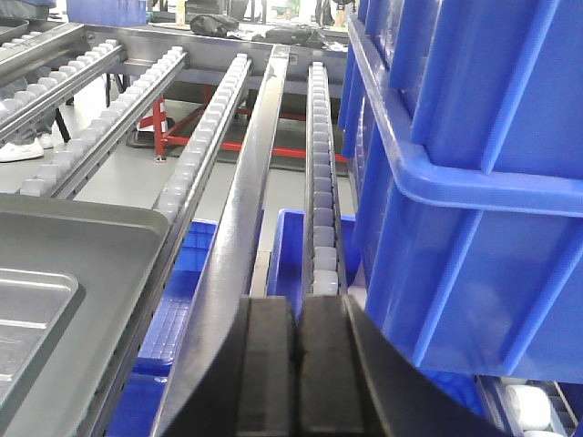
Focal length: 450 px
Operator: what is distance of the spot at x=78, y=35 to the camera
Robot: 103.3 centimetres
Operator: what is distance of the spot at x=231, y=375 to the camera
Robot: 8.0 centimetres
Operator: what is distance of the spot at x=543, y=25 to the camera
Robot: 20.1 centimetres
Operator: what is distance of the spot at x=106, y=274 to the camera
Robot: 37.6 centimetres
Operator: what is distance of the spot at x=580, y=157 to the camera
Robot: 23.6 centimetres
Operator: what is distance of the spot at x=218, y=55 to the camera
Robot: 105.5 centimetres
